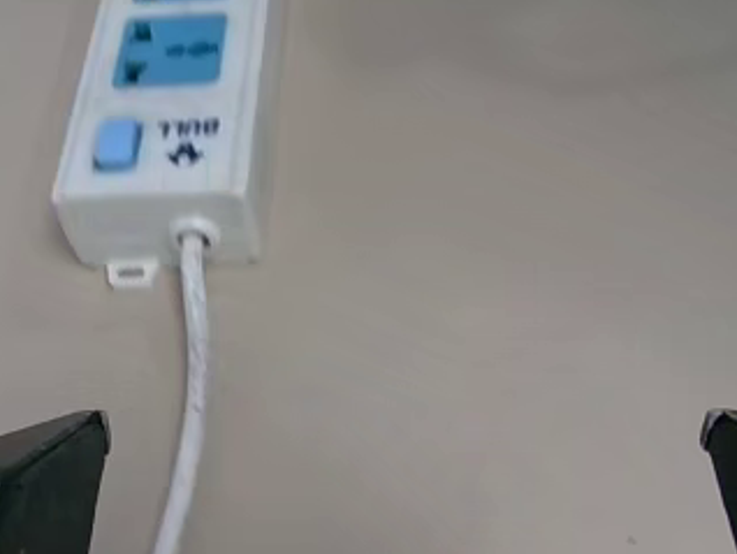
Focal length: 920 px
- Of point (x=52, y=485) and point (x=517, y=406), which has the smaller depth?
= point (x=52, y=485)
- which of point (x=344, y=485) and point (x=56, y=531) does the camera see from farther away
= point (x=344, y=485)
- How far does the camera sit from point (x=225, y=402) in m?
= 0.254
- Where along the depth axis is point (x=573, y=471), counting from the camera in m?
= 0.240
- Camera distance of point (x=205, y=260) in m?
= 0.279
